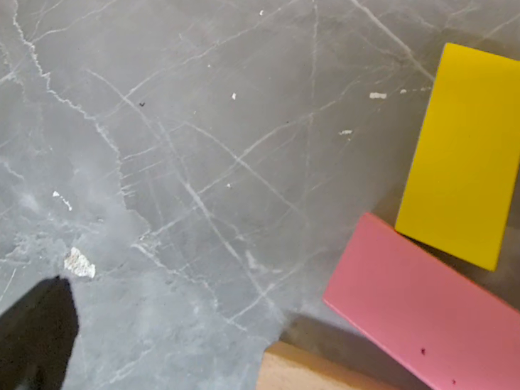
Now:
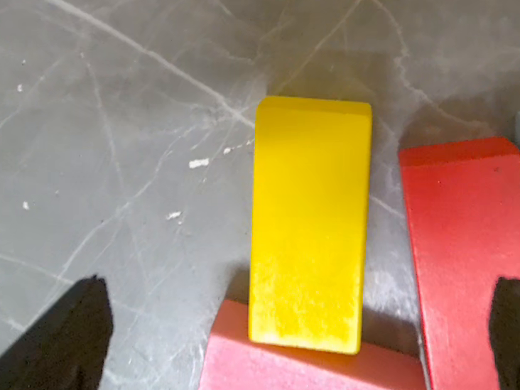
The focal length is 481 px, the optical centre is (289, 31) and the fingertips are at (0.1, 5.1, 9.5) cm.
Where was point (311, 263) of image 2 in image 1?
[464, 184]
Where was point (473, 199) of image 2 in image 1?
out of view
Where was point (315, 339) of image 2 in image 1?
[456, 248]
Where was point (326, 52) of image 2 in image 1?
[502, 34]
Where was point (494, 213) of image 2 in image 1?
out of view
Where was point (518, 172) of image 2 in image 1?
out of view
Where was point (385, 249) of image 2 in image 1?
out of view
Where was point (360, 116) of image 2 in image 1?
out of view
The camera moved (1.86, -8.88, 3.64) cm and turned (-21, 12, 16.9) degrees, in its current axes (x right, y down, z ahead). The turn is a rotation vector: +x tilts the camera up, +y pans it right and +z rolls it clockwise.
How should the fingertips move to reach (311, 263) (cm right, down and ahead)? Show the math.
Same point in image 1: (464, 184)
Lens distortion: small
With the camera's turn undone = (464, 184) rotated by (21, -12, -16.9) degrees = (362, -37)
Parallax in y = -37 − 263 = -300 px
Pixels from centre = -37 − 31 = -68 px
Depth = (focal length × move down − pixels from centre × move ahead) ÷ parallax = (481 × (-8.88) − (-68) × 3.64) ÷ (-300) = (-4271.28 − (-247.52)) ÷ (-300) = -4023.76 ÷ (-300) = 13.4 cm
Right of the camera ≈ 0.6 cm
Down from the camera ≈ 6.0 cm
Offset = (right, down, depth) − fingertips = (0.6, 6.0, 13.4) − (0.1, 5.1, 9.5) = (0.5, 0.9, 3.9) cm
Is that point where the fingertips would close? no
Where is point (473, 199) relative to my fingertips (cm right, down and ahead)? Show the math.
Same point in image 1: out of view, so can't triangulate
Estimated depth ≈ 12.3 cm
Right of the camera ≈ 4.7 cm
Down from the camera ≈ 4.0 cm
Offset = (right, down, depth) − fingertips = (4.7, 4.0, 12.3) − (0.1, 5.1, 9.5) = (4.6, -1.1, 2.8) cm
Is that point where the fingertips would close? no
